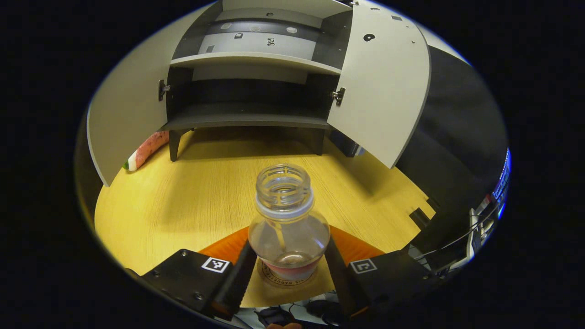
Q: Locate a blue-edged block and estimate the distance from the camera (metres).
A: no blue-edged block in this image
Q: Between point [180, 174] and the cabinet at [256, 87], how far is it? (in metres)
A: 0.414 metres
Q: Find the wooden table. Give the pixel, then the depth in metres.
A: [183, 201], 0.217 metres
